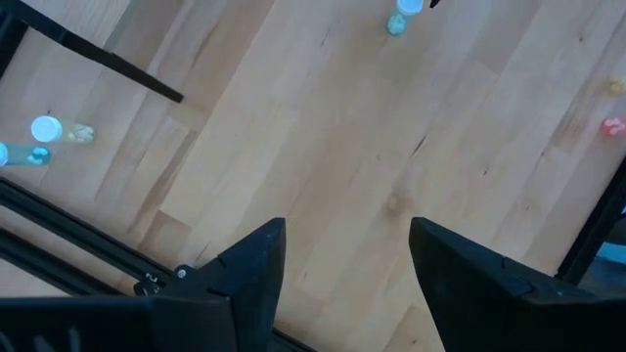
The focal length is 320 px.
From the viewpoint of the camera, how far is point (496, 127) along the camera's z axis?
0.389 m

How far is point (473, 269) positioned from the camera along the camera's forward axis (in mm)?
69

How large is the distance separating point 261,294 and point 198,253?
33.9 centimetres

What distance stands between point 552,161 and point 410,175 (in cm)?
18.0

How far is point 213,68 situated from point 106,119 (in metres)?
0.146

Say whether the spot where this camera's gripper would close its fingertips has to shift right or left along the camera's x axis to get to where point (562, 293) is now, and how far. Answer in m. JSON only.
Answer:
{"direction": "right", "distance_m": 0.036}

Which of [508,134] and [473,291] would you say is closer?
[473,291]

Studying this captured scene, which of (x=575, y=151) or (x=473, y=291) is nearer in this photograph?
(x=473, y=291)

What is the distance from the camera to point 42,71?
0.379 meters

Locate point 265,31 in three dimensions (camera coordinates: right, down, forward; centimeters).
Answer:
(-6.0, -17.8, 38.1)

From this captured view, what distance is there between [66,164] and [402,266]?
1.426ft

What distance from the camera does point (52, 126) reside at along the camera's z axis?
0.319 metres

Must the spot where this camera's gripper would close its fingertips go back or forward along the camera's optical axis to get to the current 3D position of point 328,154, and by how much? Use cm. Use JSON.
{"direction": "forward", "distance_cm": 27.9}

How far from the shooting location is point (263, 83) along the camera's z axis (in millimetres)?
384

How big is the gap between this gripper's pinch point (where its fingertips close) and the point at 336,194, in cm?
28.2

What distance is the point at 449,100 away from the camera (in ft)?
1.270

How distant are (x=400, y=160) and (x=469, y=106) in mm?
109

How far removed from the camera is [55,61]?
14.91 inches

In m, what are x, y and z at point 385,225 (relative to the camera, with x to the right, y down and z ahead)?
(0.087, 0.057, 0.394)

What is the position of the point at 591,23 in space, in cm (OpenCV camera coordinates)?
(33.8, -19.1, 38.4)

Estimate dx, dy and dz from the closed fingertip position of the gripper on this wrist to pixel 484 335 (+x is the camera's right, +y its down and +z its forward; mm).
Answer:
(26, 14, -43)

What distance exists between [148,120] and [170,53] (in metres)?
0.086

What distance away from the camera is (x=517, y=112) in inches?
15.31

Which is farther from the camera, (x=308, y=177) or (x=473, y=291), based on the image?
(x=308, y=177)

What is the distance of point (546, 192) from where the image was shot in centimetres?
39.4
